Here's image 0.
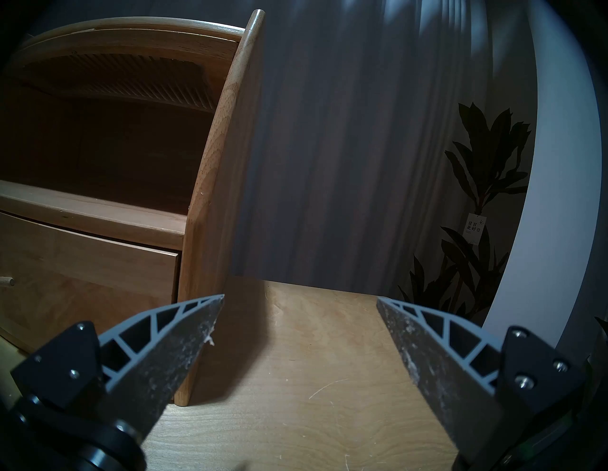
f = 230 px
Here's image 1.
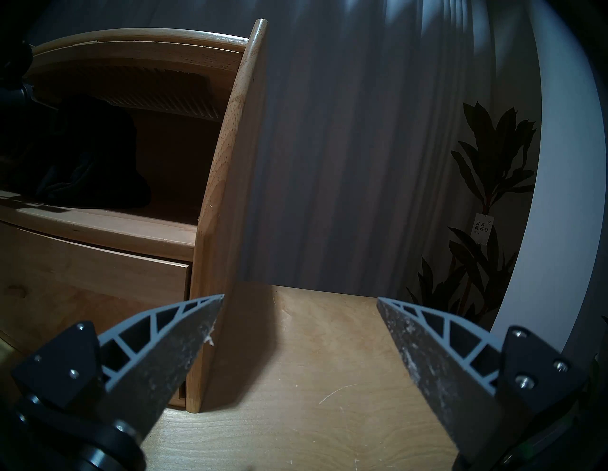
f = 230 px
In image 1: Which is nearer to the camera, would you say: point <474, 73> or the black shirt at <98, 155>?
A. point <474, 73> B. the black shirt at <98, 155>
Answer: B. the black shirt at <98, 155>
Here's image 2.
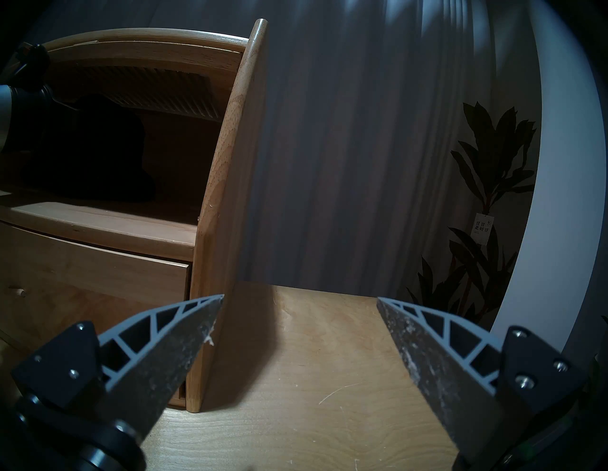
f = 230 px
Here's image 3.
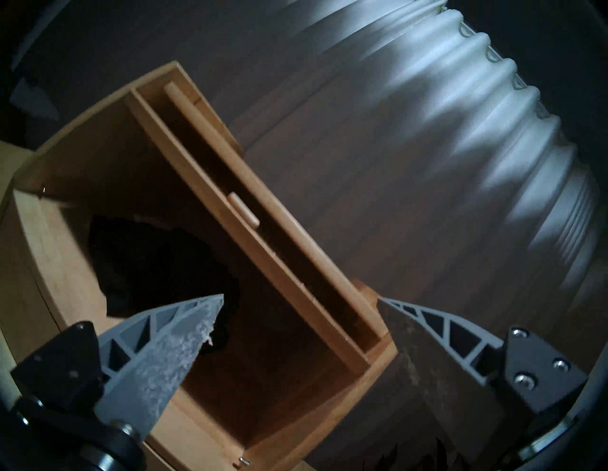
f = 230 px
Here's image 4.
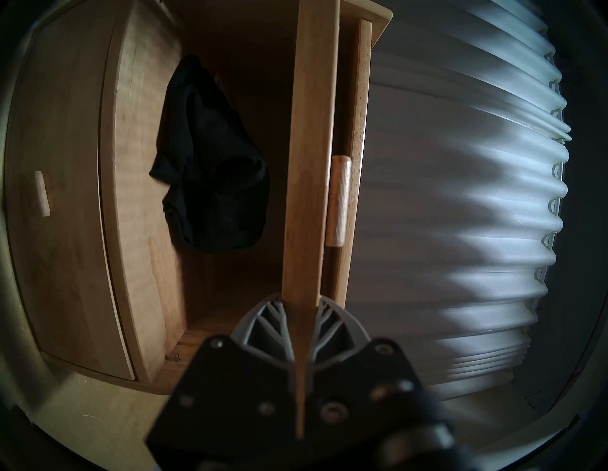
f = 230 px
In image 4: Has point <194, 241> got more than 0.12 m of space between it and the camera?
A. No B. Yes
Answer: B. Yes
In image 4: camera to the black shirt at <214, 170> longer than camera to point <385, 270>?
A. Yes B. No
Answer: B. No
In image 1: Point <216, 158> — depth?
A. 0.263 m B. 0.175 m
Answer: B. 0.175 m
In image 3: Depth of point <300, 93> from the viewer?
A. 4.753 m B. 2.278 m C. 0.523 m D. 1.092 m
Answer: D. 1.092 m
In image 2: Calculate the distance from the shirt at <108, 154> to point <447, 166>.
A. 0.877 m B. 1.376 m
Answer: B. 1.376 m
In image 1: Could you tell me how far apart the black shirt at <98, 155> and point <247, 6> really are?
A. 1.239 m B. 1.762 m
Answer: A. 1.239 m
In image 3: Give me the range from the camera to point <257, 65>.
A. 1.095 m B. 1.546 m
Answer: A. 1.095 m
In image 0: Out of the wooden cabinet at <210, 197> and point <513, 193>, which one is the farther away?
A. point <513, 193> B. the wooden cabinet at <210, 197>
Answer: A. point <513, 193>
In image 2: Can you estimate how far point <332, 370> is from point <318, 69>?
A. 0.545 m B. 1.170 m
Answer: B. 1.170 m
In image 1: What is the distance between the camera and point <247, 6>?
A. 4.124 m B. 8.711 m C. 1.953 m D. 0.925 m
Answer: D. 0.925 m
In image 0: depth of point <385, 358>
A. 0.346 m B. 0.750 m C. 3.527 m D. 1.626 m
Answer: A. 0.346 m
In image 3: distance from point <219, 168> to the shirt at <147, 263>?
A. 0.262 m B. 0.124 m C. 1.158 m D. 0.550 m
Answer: B. 0.124 m
